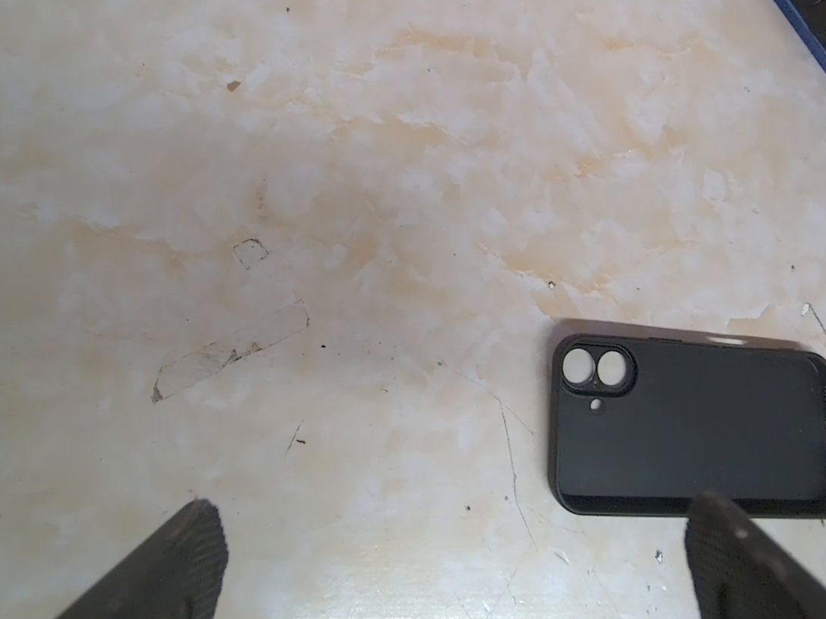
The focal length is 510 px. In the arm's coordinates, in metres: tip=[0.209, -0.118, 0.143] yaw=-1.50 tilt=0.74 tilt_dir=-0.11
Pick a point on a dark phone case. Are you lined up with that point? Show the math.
Dark phone case: pixel (713, 418)
Where the gripper would land if lowered vertically: (396, 452)
Gap right in the picture ≈ 0.153 m
Gap up in the picture ≈ 0.011 m
Picture right, in the arm's axes = (cos(yaw), sin(yaw)) = (cos(-1.50), sin(-1.50)) = (0.071, -0.997)
Picture up, in the arm's axes = (-sin(yaw), cos(yaw)) = (0.997, 0.071)
Move = gap right * picture right + gap up * picture up = 0.153 * (0.071, -0.997) + 0.011 * (0.997, 0.071) = (0.022, -0.152) m
Target = tip + move = (0.209, -0.118) + (0.022, -0.152) = (0.231, -0.270) m
Length of the move = sqrt(0.022^2 + (-0.152)^2) = 0.154 m
Lined up (within 0.02 m)? 0.154 >= 0.02, so no
